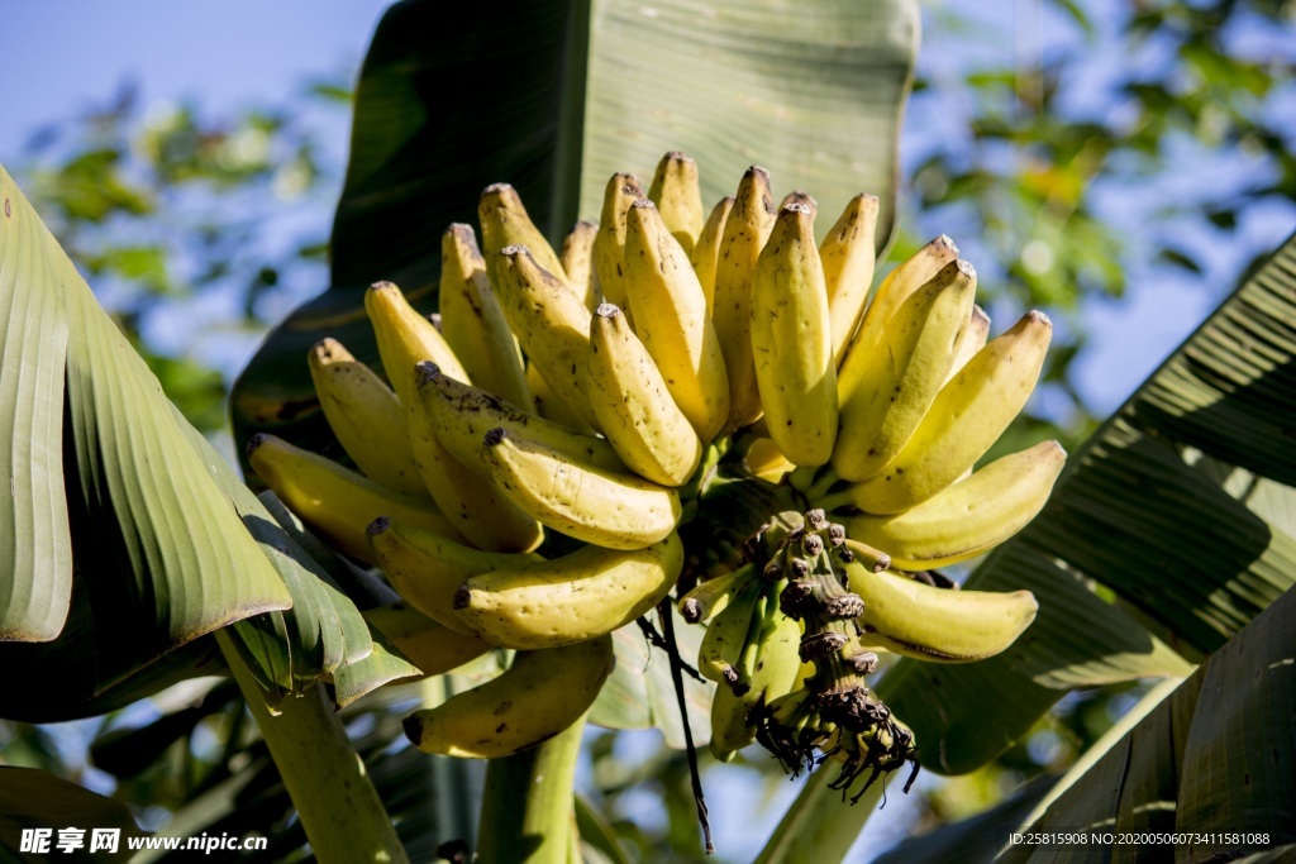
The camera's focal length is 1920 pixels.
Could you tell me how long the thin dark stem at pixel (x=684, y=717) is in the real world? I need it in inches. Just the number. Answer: 5.0
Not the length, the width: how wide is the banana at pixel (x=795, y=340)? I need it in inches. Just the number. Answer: 1.5
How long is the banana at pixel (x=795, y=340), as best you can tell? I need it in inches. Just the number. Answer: 4.9
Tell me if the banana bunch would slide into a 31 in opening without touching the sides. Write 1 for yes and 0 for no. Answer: 1
